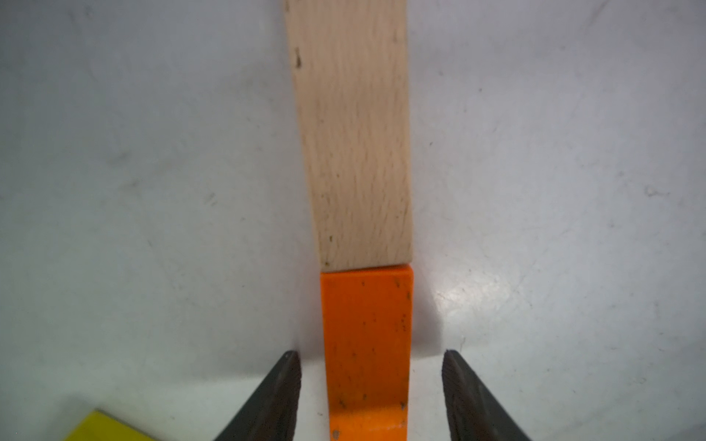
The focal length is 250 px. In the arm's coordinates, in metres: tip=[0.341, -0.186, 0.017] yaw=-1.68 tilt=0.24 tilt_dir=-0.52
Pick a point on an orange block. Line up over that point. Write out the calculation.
Orange block: pixel (367, 343)
Where the gripper would land: (365, 361)
Error right in the picture ≈ -0.001 m
Error up in the picture ≈ 0.017 m
Picture right, in the arm's axes = (cos(yaw), sin(yaw)) = (cos(-1.68), sin(-1.68)) = (-0.109, -0.994)
Picture up, in the arm's axes = (-sin(yaw), cos(yaw)) = (0.994, -0.109)
Move = error right × picture right + error up × picture up = -0.001 × (-0.109, -0.994) + 0.017 × (0.994, -0.109) = (0.017, -0.001) m
Target = tip + move = (0.341, -0.186) + (0.017, -0.001) = (0.358, -0.187) m
Length of the move = √(0.017² + (-0.001)²) = 0.017 m
Lined up before the move (within 0.02 m)? 0.017 < 0.02, so yes
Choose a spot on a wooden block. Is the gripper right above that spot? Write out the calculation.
Wooden block: pixel (356, 134)
Where the gripper would land: (365, 361)
Error right in the picture ≈ -0.003 m
Error up in the picture ≈ 0.077 m
Picture right, in the arm's axes = (cos(yaw), sin(yaw)) = (cos(-1.68), sin(-1.68)) = (-0.109, -0.994)
Picture up, in the arm's axes = (-sin(yaw), cos(yaw)) = (0.994, -0.109)
Move = error right × picture right + error up × picture up = -0.003 × (-0.109, -0.994) + 0.077 × (0.994, -0.109) = (0.077, -0.005) m
Target = tip + move = (0.341, -0.186) + (0.077, -0.005) = (0.418, -0.191) m
Length of the move = √(0.077² + (-0.005)²) = 0.077 m
Lined up (within 0.02 m)? 0.077 ≥ 0.02, so no
